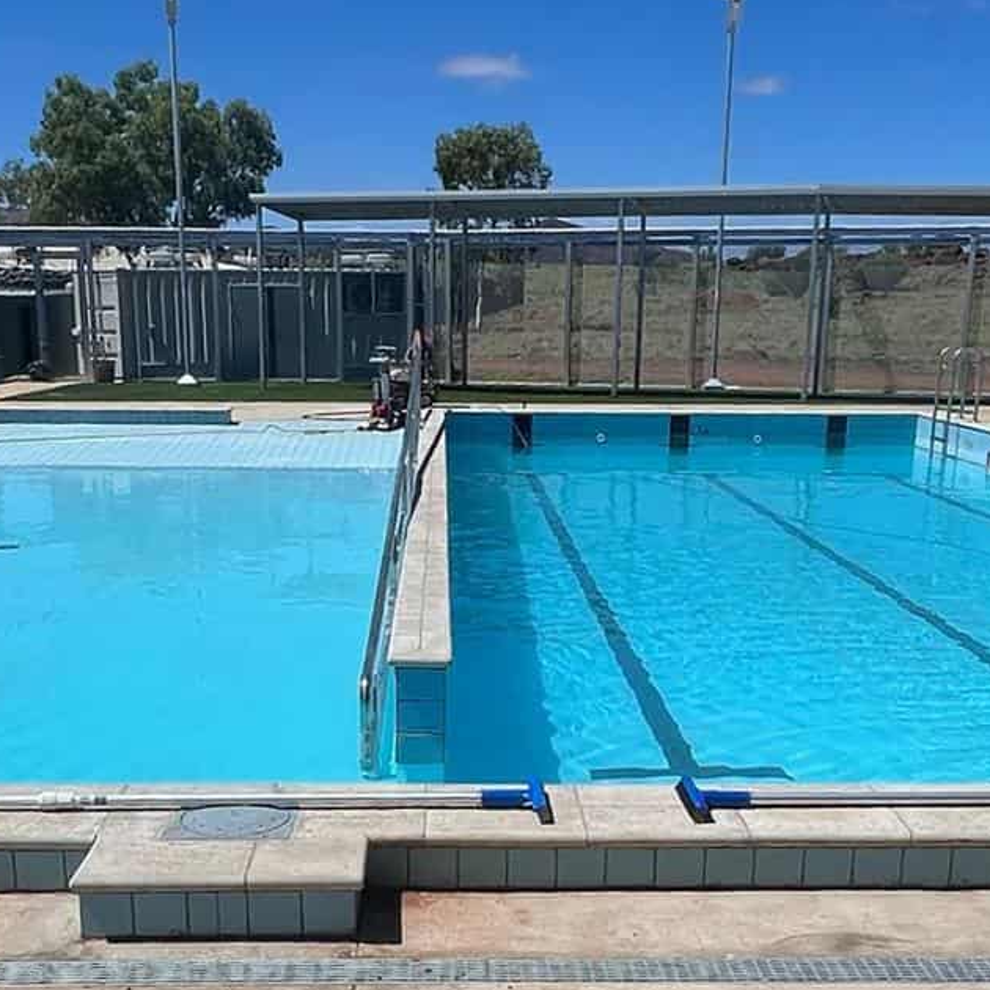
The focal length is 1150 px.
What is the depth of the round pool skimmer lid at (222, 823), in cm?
301.6
